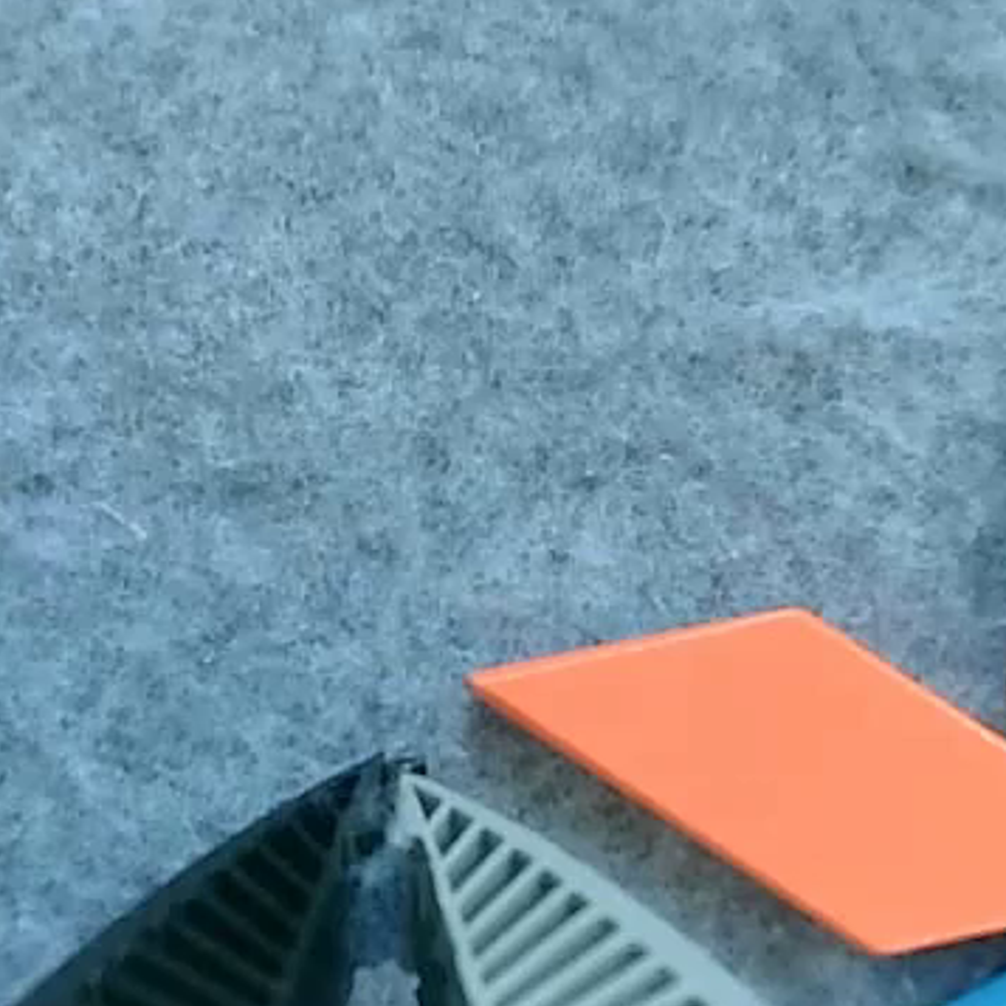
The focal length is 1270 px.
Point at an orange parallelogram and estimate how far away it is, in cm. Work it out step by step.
Position in the image: (779, 742)
Edge pixels: (770, 885), (905, 677)
Span in pixels = sqrt((905 - 770)**2 + (885 - 677)**2) = 248 px
True span ~ 2.4 cm
Distance from the camera = focal length * true span / span in pixels = 1270 * 2.4 / 248 = 12.3 cm
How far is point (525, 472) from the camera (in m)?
0.135
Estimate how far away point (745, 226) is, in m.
0.137
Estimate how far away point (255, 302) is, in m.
0.135
